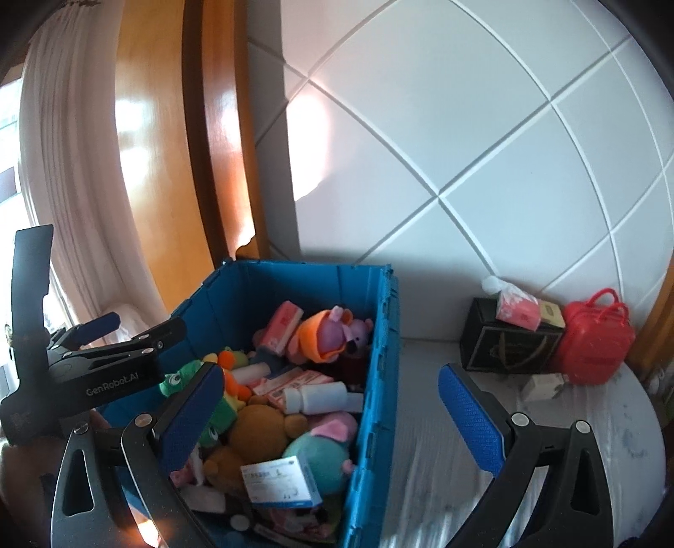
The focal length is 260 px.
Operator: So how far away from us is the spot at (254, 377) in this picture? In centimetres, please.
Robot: 51.4 centimetres.
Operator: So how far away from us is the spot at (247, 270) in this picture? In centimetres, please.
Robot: 63.5 centimetres.
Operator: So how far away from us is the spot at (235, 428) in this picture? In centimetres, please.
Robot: 35.3 centimetres.
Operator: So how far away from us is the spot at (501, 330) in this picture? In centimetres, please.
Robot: 53.5 centimetres.
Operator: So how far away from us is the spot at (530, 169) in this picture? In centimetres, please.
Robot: 43.7 centimetres.
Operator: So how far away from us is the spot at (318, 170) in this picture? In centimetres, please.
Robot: 58.5 centimetres.
